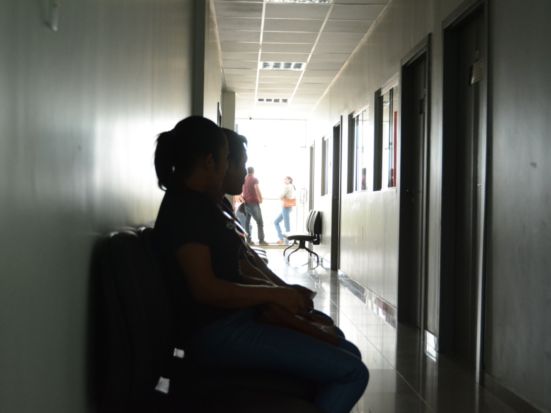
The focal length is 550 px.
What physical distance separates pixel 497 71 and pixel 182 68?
7.06ft

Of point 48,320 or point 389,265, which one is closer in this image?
point 48,320

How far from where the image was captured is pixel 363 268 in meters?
7.00

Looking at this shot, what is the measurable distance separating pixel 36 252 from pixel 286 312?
0.99m

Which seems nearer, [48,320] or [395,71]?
[48,320]

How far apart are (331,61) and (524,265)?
250 inches

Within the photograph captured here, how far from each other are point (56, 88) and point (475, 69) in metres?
3.27

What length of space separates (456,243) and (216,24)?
4.48 m

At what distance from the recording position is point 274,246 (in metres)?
14.3

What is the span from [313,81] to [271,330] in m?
8.75

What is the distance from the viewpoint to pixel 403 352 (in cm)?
412

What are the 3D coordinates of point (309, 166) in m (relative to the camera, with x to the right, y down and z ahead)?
(0.82, -0.96, 13.30)

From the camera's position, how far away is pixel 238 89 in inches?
443

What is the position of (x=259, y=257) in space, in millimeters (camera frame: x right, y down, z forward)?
(-89, 276, 2956)

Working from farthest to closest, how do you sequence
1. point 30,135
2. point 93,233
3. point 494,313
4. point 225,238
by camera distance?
point 494,313 → point 225,238 → point 93,233 → point 30,135

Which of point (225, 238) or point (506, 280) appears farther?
point (506, 280)

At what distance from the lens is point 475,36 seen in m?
3.84

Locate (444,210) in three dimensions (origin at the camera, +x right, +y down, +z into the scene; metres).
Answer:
(1.26, 0.03, 4.12)

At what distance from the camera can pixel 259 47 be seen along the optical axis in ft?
26.5

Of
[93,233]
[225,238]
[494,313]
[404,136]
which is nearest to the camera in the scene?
[93,233]

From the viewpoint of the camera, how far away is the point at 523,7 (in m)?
2.91

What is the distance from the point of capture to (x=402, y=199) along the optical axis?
17.0ft

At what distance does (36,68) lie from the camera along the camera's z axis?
1.06m
